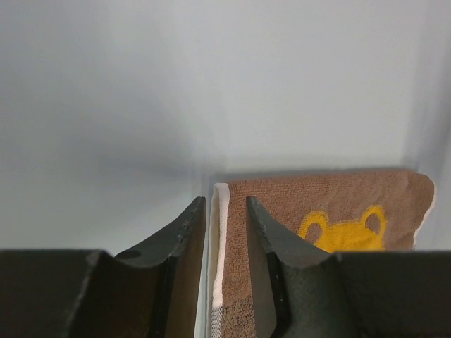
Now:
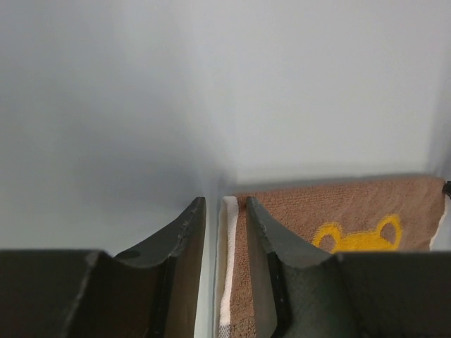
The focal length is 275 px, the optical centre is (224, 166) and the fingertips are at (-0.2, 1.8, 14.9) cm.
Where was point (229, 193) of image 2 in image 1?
[220, 181]
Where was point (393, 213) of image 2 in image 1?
[377, 204]
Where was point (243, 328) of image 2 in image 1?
[235, 311]
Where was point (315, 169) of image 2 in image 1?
[302, 160]
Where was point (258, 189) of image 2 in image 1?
[248, 177]
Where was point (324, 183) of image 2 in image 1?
[310, 173]
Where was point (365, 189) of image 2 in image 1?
[349, 180]
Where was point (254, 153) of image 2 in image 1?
[242, 144]
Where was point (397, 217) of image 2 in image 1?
[380, 208]
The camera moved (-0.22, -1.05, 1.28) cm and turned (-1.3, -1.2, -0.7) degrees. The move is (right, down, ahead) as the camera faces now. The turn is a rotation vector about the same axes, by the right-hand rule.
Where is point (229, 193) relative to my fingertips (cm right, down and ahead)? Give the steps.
In image 1: (220, 181)
Lens distortion: small
Without the rotation = (220, 181) rotated by (1.3, 1.2, 0.7) degrees = (226, 175)
Parallax in y = 175 - 193 = -18 px
Pixels from centre = 175 - 166 = 9 px
Depth = (focal length * move down - pixels from centre * move ahead) / parallax = (275 * (-1.05) - 9 * 1.28) / (-18) = (-288.75 - 11.52) / (-18) = -300.27 / (-18) = 16.7 cm
Right of the camera = (x - centre x) * depth / focal length = (229 - 224) * 16.7 / 275 = 0.3 cm
Down from the camera = (y - centre y) * depth / focal length = (193 - 166) * 16.7 / 275 = 1.6 cm
Offset = (right, down, depth) - fingertips = (0.3, 1.6, 16.7) - (-0.2, 1.8, 14.9) = (0.5, -0.2, 1.8) cm
Between the fingers? maybe
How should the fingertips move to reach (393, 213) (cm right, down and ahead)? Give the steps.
In image 1: (377, 204)
Lens distortion: small, but there's too little parallax to triangulate reliably
Estimated depth: about 23.4 cm
Right of the camera: about 14.7 cm
Down from the camera: about 4.1 cm
Offset = (right, down, depth) - fingertips = (14.7, 4.1, 23.4) - (-0.2, 1.8, 14.9) = (14.9, 2.3, 8.5) cm
Between the fingers? no
